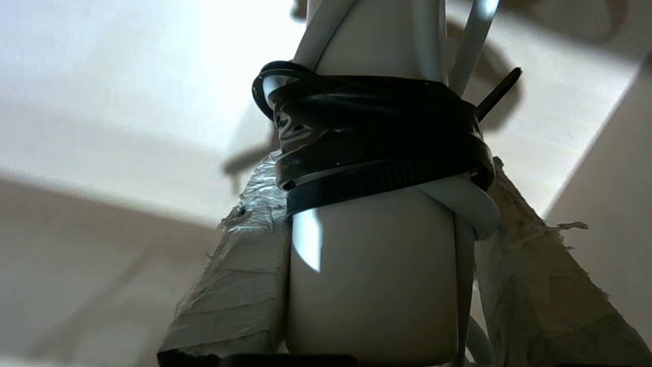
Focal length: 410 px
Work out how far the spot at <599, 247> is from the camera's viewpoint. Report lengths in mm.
233 mm
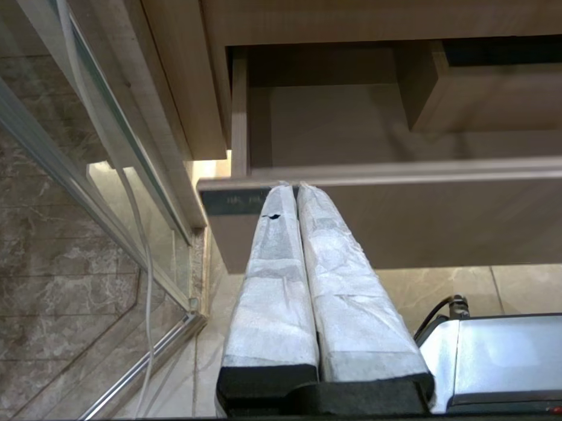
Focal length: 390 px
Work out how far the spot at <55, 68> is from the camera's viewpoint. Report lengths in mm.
250 mm
